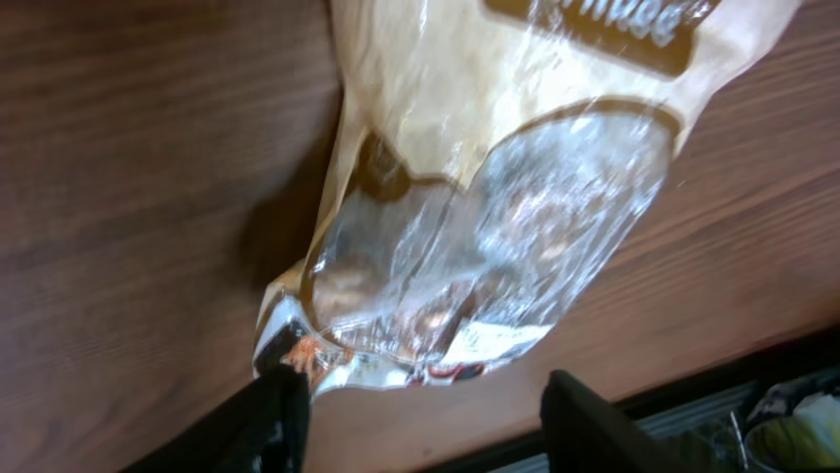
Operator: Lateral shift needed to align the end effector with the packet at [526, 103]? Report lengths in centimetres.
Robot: 3 right
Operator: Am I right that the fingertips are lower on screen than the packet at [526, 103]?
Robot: yes
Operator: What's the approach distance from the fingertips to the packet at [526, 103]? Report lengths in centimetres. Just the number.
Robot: 5
